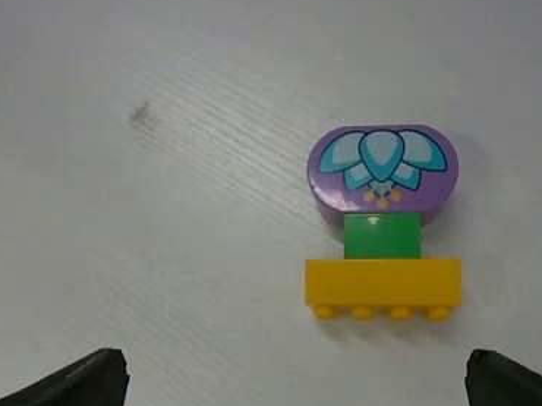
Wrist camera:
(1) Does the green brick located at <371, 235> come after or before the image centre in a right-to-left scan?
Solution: Before
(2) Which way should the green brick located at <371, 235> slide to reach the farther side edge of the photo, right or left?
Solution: Left
